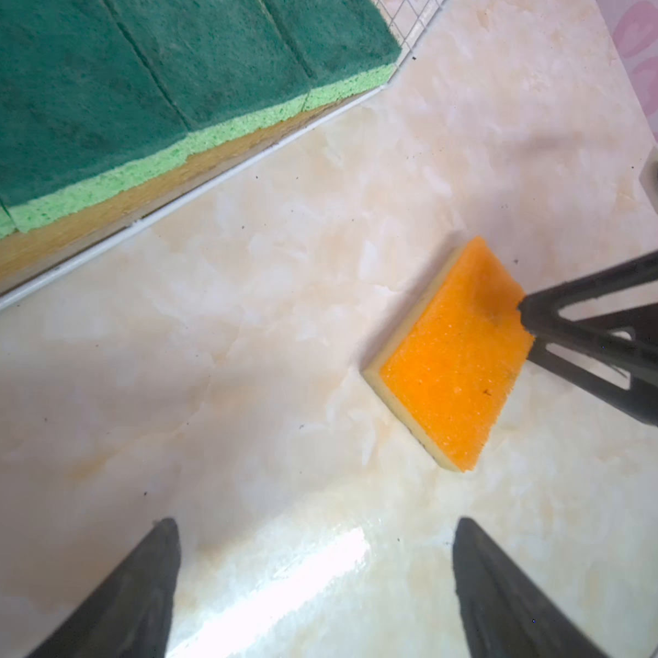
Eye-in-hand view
Ignoring left-right and up-down, how far ahead of the fingers along the approach axis is the orange-topped sponge?
[A] 25 mm
[B] 210 mm
[C] 103 mm
[D] 50 mm
[C]
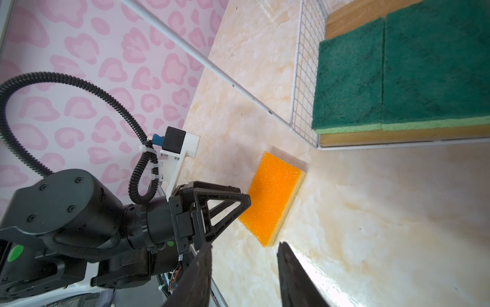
Ignoring left-right and up-down, how far ahead of the fingers along the approach axis is the orange-topped sponge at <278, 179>?
[A] 71 mm
[B] 147 mm
[B]
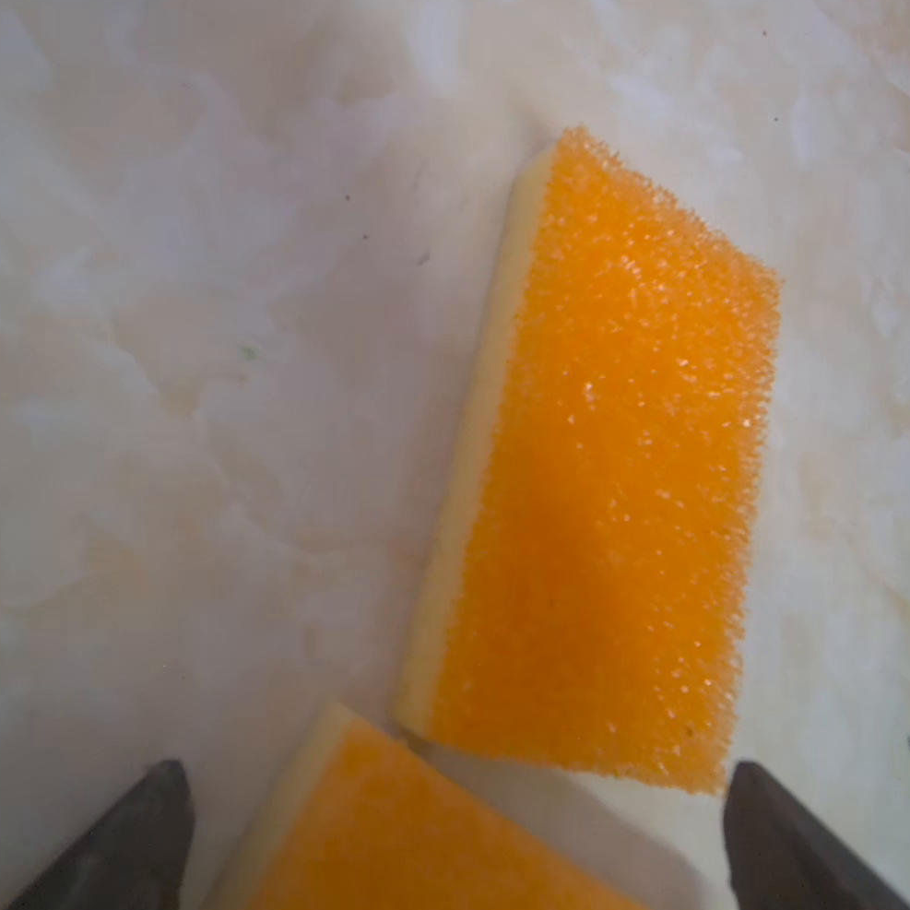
Ignoring left-right and up-down, how far ahead of the fingers along the approach axis is the orange-topped sponge at <580, 608>?
[A] 30 mm
[B] 15 mm
[A]
